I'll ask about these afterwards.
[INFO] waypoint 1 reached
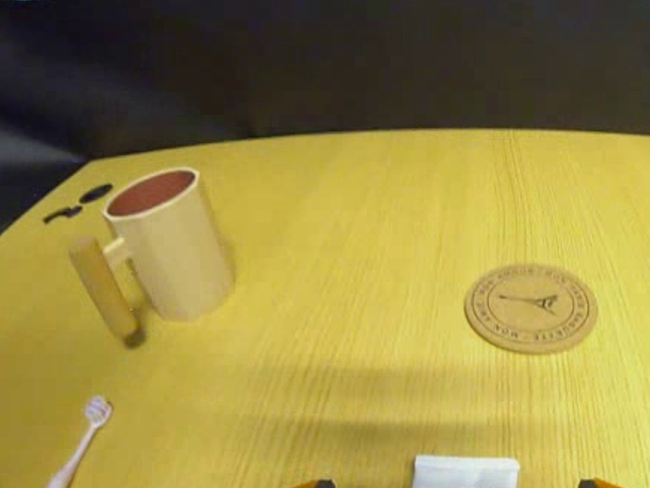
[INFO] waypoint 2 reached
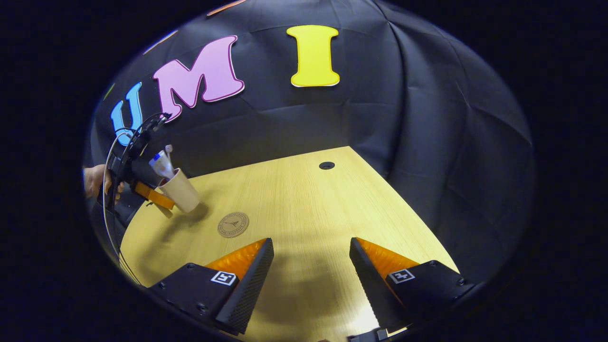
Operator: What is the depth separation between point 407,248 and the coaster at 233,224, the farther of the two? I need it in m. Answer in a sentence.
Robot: Compared with point 407,248, the coaster at 233,224 is farther from the lens by 0.128 metres.
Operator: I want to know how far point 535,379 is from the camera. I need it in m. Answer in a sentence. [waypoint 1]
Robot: Point 535,379 lies at roughly 0.250 metres from the camera.
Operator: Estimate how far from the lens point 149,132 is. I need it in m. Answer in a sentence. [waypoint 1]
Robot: The camera sees point 149,132 at a depth of 0.677 metres.
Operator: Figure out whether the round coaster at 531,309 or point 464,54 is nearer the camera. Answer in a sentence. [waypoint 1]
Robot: Between point 464,54 and the round coaster at 531,309, the one that comes first in depth is the round coaster at 531,309.
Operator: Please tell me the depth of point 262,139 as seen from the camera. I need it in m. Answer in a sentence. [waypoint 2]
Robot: The camera sees point 262,139 at a depth of 0.528 metres.
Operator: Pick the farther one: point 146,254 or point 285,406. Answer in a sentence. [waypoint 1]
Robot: Between point 146,254 and point 285,406, the object deeper in the scene is point 146,254.
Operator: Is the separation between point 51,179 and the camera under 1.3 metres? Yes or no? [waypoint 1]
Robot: Yes
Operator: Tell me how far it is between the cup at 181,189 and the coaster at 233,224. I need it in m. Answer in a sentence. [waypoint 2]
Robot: Between the cup at 181,189 and the coaster at 233,224, the distance is 0.162 metres.
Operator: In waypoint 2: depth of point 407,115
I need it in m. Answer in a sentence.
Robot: The image puts point 407,115 at a depth of 0.409 metres.
